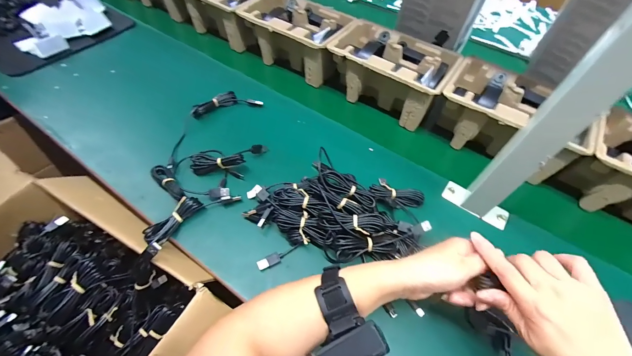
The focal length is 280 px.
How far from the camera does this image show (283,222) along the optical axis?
39.7 centimetres

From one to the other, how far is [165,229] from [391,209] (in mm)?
338

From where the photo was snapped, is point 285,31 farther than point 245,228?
Yes

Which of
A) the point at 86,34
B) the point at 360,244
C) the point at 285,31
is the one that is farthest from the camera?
the point at 86,34

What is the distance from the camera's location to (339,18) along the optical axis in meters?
0.597

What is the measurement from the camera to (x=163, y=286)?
0.457 m

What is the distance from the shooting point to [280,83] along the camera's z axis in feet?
2.173

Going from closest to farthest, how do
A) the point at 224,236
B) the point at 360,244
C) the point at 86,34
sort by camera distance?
the point at 360,244 → the point at 224,236 → the point at 86,34

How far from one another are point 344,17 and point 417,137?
11.88 inches

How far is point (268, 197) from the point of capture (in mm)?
421

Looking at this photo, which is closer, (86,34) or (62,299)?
(62,299)

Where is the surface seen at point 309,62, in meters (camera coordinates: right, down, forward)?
(-0.013, -0.241, 0.582)

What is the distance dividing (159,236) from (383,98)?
0.481 meters

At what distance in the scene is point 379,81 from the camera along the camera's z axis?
575mm

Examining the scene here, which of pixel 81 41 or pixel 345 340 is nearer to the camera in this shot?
pixel 345 340

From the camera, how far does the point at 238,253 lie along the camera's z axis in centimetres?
42.8

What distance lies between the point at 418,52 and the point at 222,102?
1.323 feet

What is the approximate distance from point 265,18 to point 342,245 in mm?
516

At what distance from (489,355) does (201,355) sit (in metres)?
0.330

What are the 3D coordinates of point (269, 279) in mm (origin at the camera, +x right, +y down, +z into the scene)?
(-65, 142, 392)

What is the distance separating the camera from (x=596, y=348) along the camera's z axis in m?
0.233

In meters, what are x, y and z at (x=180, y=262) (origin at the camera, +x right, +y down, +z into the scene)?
(-0.193, 0.120, 0.397)

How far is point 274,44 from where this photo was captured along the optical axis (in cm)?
61.2
